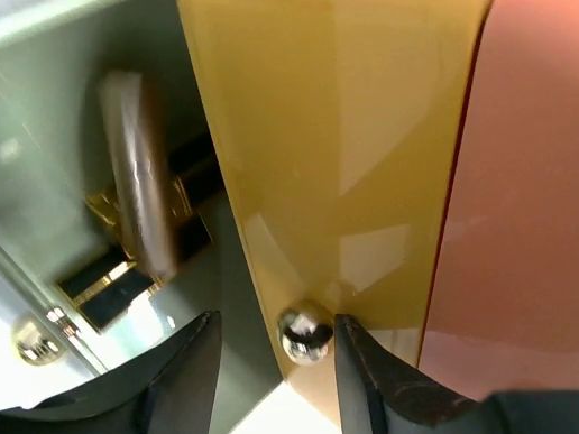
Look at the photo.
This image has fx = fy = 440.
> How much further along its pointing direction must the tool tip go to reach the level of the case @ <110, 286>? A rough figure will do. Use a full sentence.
The gripper's remaining advance to be level with the case @ <110, 286> is 41 mm.
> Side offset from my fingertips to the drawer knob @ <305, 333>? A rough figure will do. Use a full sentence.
The side offset from the fingertips to the drawer knob @ <305, 333> works out to 10 mm to the right.
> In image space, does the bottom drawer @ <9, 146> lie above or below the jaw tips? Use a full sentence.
The bottom drawer @ <9, 146> appears above the jaw tips in the picture.
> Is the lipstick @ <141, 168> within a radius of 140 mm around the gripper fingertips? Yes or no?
Yes
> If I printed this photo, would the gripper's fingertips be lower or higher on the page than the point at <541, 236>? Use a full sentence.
In the photo, the gripper's fingertips appear lower than the point at <541, 236>.
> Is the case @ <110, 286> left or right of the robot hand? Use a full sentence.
Relative to the end effector, the case @ <110, 286> falls on the left.
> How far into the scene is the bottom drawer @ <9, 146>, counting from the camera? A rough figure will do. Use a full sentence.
The distance from the camera to the bottom drawer @ <9, 146> is 181 mm.
